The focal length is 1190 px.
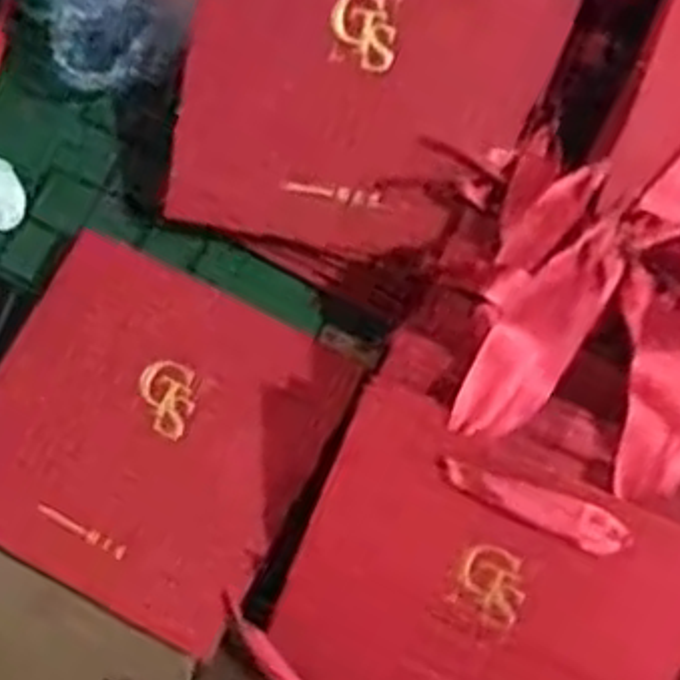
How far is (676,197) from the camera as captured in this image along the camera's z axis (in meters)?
0.479

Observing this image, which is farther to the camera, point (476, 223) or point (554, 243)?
point (476, 223)

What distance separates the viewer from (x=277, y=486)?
0.486 metres

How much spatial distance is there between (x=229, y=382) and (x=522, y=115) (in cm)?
16.4

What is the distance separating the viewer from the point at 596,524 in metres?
0.413

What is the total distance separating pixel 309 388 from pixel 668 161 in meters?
0.163

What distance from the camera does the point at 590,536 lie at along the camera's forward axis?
416 mm

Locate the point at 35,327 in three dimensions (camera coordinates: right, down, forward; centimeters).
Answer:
(-13.0, -0.5, 50.0)

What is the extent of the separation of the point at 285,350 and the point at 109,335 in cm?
7.5

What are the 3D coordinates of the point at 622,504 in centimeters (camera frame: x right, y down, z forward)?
(9.6, 5.7, 42.1)

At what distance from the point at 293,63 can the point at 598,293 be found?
158 millimetres

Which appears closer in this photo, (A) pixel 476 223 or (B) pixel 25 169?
(A) pixel 476 223

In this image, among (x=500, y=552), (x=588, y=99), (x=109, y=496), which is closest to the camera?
(x=500, y=552)

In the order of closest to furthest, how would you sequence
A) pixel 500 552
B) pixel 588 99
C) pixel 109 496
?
pixel 500 552 → pixel 109 496 → pixel 588 99

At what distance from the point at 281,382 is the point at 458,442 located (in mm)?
95

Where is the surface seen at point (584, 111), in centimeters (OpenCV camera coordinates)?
(10.2, -9.6, 53.0)

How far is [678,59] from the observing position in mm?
483

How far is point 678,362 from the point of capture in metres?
0.413

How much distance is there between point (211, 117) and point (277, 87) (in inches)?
1.18

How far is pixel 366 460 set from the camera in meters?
0.442

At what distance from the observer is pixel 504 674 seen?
1.446 ft

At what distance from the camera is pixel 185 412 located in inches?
19.38

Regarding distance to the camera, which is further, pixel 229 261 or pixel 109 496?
pixel 229 261
